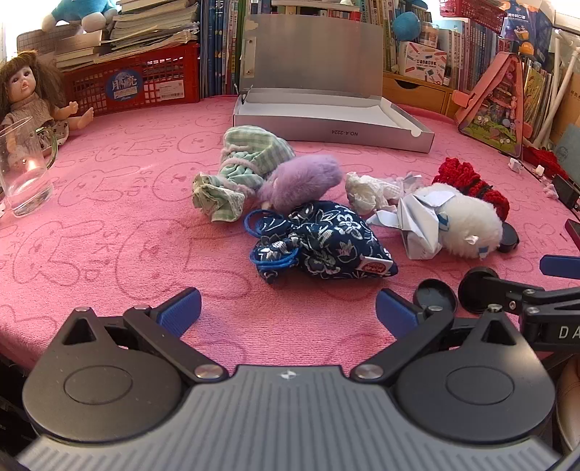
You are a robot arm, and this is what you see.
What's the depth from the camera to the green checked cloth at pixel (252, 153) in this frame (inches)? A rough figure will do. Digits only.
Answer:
9
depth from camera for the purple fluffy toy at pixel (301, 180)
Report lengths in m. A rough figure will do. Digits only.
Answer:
0.17
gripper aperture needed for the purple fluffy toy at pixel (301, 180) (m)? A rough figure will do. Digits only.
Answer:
0.03
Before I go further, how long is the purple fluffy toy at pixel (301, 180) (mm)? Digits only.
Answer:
63
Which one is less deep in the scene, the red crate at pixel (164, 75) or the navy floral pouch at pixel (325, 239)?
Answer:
navy floral pouch
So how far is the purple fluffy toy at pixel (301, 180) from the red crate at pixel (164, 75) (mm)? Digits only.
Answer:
521
